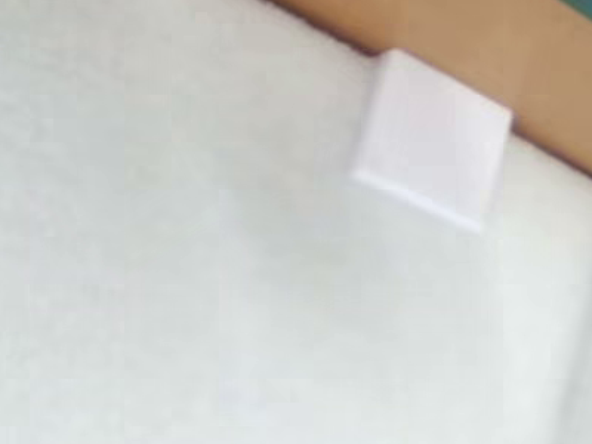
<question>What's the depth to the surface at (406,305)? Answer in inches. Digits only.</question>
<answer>19.7</answer>
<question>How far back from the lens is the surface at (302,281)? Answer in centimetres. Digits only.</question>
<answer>48.1</answer>
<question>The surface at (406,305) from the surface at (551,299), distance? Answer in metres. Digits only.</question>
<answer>0.084</answer>
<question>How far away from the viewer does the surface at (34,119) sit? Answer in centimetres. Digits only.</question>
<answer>43.9</answer>
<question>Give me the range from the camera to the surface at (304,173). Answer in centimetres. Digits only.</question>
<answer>48.3</answer>
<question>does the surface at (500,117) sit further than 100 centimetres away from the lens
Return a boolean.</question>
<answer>False</answer>
